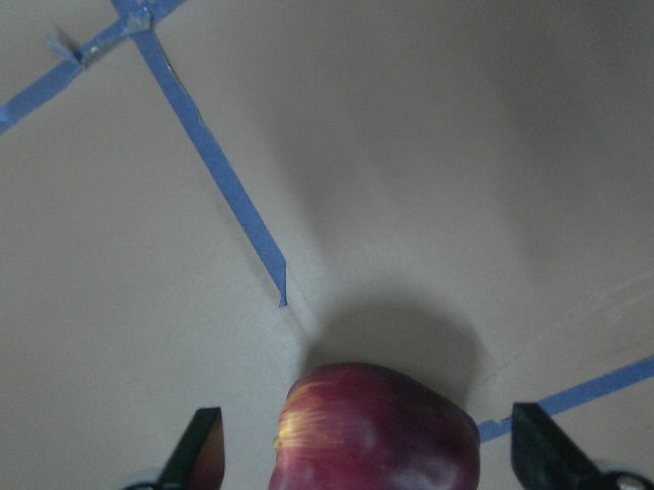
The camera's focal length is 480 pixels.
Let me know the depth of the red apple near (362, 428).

17.1 centimeters

